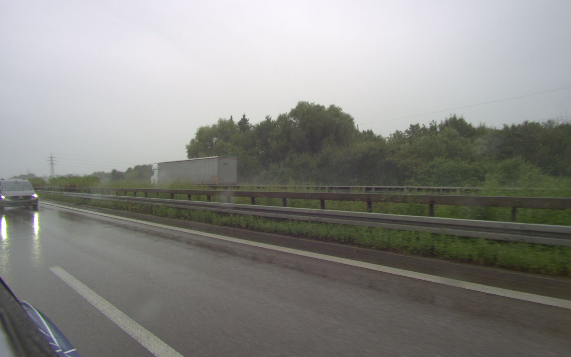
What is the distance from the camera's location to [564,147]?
35.6 meters

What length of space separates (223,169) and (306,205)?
23.7 metres

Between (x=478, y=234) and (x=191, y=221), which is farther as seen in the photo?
(x=191, y=221)

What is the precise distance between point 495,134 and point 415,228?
50.4 metres

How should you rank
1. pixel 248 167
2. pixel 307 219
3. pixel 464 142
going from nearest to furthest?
pixel 307 219
pixel 248 167
pixel 464 142

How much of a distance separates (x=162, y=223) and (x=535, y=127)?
54789mm

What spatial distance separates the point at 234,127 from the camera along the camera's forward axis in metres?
63.8

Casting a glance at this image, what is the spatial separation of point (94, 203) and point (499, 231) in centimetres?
2010

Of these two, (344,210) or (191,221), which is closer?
(344,210)

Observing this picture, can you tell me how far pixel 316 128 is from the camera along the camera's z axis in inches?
1770

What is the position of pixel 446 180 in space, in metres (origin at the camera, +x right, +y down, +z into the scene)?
(14.61, 0.29, 26.18)

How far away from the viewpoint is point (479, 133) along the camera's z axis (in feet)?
156

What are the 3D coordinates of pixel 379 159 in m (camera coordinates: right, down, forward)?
(10.11, -1.86, 30.61)

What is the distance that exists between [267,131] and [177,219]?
42.2m

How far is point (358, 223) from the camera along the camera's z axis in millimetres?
6644

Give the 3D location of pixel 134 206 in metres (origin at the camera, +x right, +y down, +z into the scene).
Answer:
(-7.28, 1.39, 14.78)

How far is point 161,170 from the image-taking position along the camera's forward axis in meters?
40.2

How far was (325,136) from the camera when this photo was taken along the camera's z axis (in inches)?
1896

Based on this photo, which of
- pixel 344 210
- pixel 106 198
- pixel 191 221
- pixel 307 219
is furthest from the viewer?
pixel 106 198

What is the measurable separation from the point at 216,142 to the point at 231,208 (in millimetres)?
56380

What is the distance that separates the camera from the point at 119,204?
52.6ft

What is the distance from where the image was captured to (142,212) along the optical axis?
1378 centimetres

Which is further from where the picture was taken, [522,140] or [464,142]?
[522,140]
